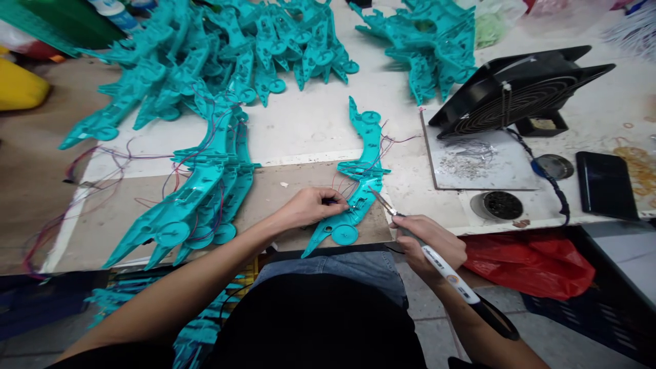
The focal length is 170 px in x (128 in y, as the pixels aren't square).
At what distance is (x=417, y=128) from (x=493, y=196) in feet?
0.727

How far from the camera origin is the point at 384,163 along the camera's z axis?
1.095 ft

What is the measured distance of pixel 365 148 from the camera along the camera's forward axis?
0.330m

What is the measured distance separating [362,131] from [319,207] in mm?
236

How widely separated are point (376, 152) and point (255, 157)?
0.251 m

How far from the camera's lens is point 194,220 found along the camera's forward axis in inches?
9.76

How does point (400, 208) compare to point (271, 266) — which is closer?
point (400, 208)

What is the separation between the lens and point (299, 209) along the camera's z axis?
221mm

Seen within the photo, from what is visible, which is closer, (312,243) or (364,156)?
(312,243)

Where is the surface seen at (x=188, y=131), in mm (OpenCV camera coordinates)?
(-331, -162, 380)

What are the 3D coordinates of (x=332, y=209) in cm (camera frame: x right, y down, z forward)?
(0.1, 4.8, 24.3)

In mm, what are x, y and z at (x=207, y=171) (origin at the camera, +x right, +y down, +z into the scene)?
(-205, -29, 271)

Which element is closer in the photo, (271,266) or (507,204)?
(507,204)

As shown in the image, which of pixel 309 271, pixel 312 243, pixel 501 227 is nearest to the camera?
pixel 312 243

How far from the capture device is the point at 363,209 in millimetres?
292

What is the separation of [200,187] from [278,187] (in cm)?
11.9

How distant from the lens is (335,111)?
15.11 inches

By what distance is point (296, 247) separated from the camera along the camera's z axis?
0.281 meters

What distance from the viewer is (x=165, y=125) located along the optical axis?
0.375 m

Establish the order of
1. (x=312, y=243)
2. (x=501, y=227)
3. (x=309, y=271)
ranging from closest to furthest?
(x=312, y=243), (x=501, y=227), (x=309, y=271)

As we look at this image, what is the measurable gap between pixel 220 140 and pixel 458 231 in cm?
46.4

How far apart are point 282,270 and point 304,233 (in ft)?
0.569

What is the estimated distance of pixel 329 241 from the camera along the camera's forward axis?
284mm
